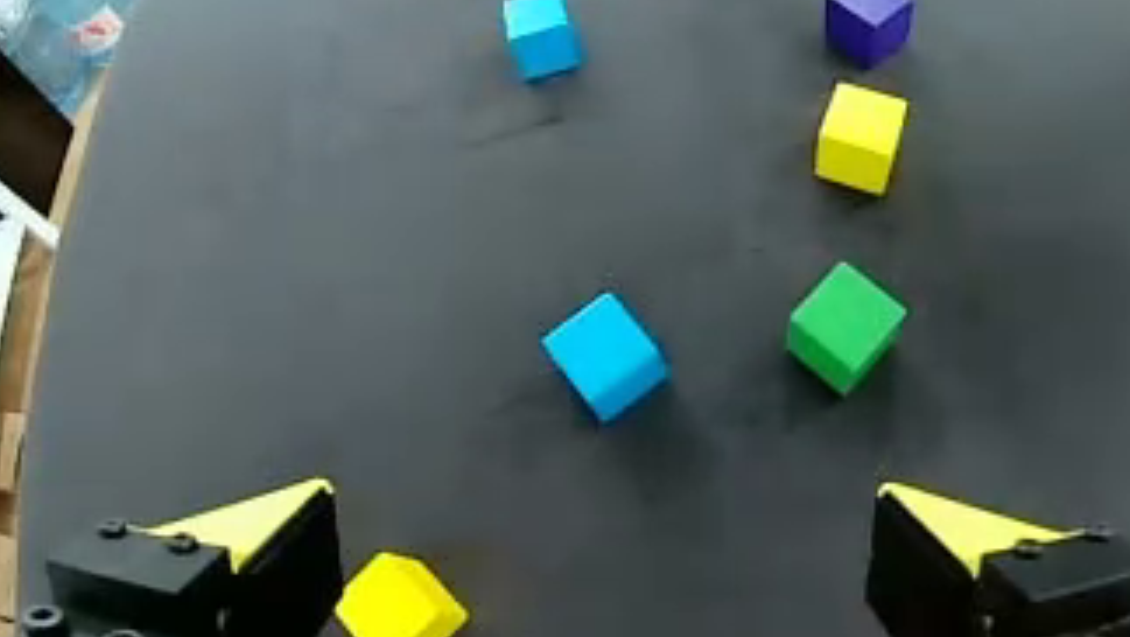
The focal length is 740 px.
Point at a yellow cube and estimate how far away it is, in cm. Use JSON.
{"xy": [858, 138], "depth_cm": 27.8}
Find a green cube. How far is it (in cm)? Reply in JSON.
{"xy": [851, 316], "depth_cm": 24.3}
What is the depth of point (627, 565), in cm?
24.3
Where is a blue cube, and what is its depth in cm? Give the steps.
Position in the image: (610, 358)
Opposite edges: (575, 316), (638, 396)
Apparent size = sqrt((638 - 575)^2 + (396 - 316)^2) = 102 px
Real size: about 3.6 cm
Distance = focal length * real size / apparent size = 740 * 3.6 / 102 = 26.1 cm
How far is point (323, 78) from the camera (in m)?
0.40
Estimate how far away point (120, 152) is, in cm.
42.0
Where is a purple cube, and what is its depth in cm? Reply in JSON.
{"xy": [865, 15], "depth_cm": 30.8}
